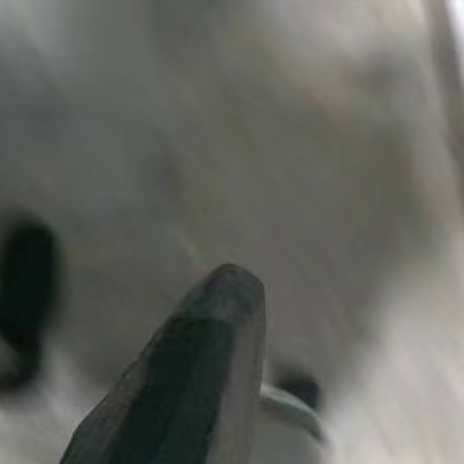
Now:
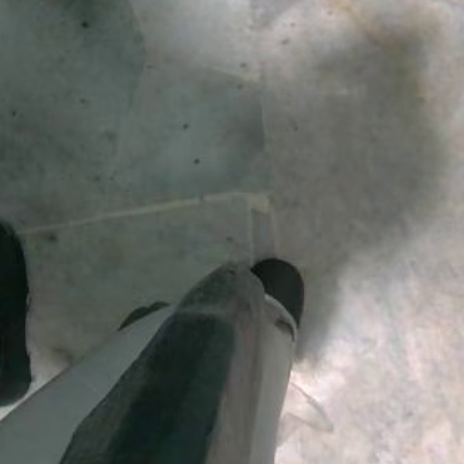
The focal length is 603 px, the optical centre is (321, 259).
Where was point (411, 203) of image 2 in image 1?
[330, 229]
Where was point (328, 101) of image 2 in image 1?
[240, 135]
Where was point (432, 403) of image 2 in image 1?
[367, 430]
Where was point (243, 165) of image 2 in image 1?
[162, 203]
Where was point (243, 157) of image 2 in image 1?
[161, 196]
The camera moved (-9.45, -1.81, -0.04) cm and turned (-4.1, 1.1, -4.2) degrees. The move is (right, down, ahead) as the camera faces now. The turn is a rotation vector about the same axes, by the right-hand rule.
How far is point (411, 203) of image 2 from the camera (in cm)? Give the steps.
In image 1: (330, 229)
Lens distortion: small
With the camera's turn undone = (330, 229) rotated by (4.1, -1.1, 4.2) degrees = (322, 186)
Disparity in x = 322 − 411 = -89 px
Pixels from centre = 322 − 321 = 1 px
Depth = (focal length × move right − pixels from centre × move ahead) ÷ disparity = (603 × (-9.45) − 1 × (-0.04)) ÷ (-89) = (-5698.35 − (-0.04)) ÷ (-89) = -5698.31 ÷ (-89) = 64.0 cm
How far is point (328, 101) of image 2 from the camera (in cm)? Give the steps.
In image 1: (240, 135)
Lens distortion: small
With the camera's turn undone = (240, 135) rotated by (4.1, -1.1, 4.2) degrees = (238, 83)
Disparity in x = 238 − 328 = -90 px
Pixels from centre = 238 − 321 = -83 px
Depth = (focal length × move right − pixels from centre × move ahead) ÷ disparity = (603 × (-9.45) − (-83) × (-0.04)) ÷ (-90) = (-5698.35 − 3.32) ÷ (-90) = -5701.67 ÷ (-90) = 63.4 cm
